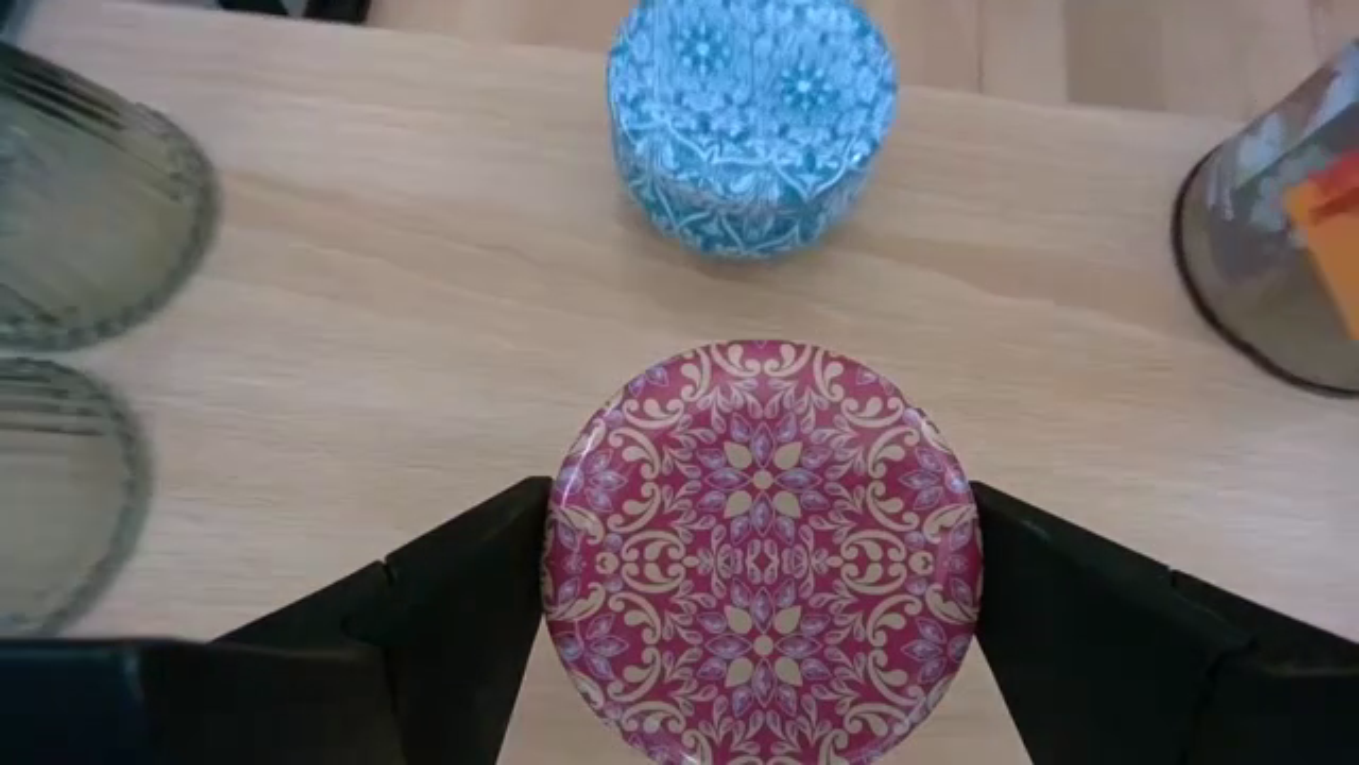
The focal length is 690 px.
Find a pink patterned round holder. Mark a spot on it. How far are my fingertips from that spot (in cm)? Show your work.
Where the fingertips would meet: at (749, 510), depth ≈ 11.0 cm
Pink patterned round holder: at (761, 559), depth ≈ 9.4 cm
Ahead = object depth - fingertip depth = 9.4 - 11.0 = -1.6 cm
Right of the fingertips ≈ 0.0 cm
Down from the fingertips ≈ 0.4 cm
Straight-line distance = sqrt(ahead^2 + right^2 + down^2) = sqrt((-1.6)^2 + 0.0^2 + 0.4^2) = 1.6 cm
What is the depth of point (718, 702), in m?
0.093
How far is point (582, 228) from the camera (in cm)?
17.7
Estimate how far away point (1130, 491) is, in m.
0.162
